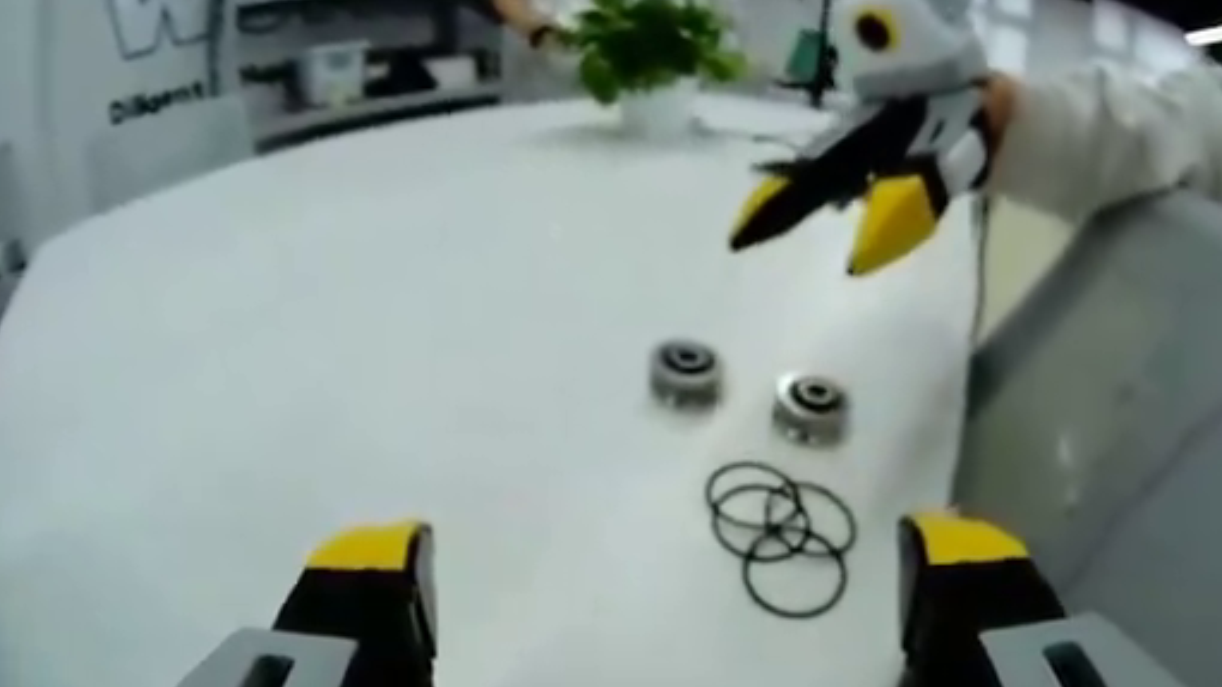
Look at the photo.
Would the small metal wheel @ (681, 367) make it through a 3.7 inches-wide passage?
yes
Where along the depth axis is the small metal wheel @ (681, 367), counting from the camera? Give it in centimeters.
About 27.4 centimeters.
